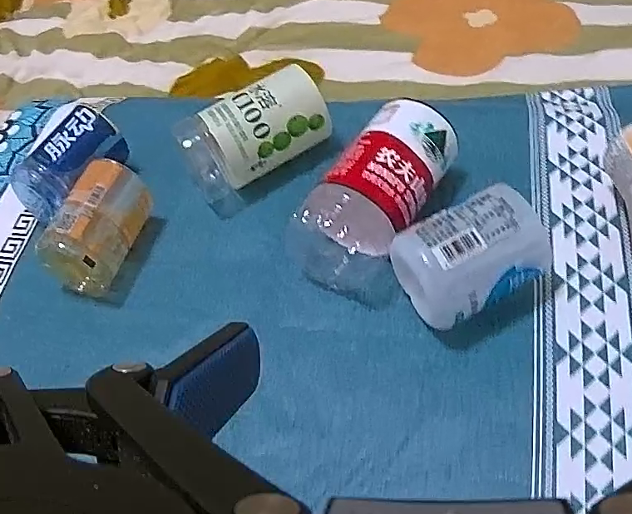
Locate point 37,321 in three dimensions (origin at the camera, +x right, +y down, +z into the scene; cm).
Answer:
(-20.6, 5.1, 42.4)

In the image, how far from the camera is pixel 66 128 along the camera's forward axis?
45.2 cm

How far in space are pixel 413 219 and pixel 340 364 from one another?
0.10 meters

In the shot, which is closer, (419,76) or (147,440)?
(147,440)

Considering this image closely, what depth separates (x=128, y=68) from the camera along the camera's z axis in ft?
3.10

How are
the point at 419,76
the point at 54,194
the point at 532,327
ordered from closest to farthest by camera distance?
the point at 532,327, the point at 54,194, the point at 419,76

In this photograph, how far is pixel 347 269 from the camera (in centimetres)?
37.6

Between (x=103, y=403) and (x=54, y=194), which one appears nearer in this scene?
(x=103, y=403)

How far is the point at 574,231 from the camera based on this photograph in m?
0.38

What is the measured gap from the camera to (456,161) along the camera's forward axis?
1.424 ft

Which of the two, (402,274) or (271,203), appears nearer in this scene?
(402,274)

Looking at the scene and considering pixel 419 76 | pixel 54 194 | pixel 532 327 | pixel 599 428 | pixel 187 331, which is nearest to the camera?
pixel 599 428

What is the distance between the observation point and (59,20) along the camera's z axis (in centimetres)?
110.5

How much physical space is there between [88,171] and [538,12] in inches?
27.52

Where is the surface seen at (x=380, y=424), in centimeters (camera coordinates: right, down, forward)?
(3.3, 9.2, 33.1)

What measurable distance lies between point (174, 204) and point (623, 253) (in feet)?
1.06

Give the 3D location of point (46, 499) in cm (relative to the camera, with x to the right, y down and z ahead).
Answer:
(-3.1, 2.7, 6.1)

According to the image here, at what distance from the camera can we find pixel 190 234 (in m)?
0.45

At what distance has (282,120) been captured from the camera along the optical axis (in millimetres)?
424

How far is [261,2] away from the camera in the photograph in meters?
0.98

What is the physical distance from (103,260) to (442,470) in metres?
0.25

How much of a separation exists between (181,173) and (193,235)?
2.66 inches

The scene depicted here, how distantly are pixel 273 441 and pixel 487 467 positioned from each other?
4.62 inches
